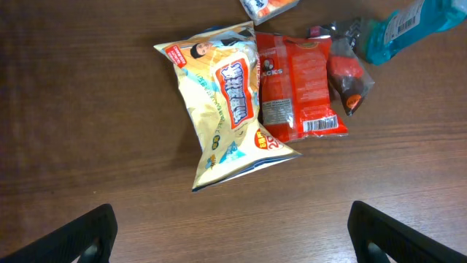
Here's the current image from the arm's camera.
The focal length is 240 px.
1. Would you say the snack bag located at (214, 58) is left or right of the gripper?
Left.
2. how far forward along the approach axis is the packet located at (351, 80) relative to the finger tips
Approx. 10.1 in.
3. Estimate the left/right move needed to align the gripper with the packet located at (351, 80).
6.4 in right.
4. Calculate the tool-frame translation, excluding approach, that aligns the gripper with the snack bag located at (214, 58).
0.9 in left / 1.0 in up.
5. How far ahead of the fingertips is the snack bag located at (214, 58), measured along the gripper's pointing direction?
Approx. 8.8 in.
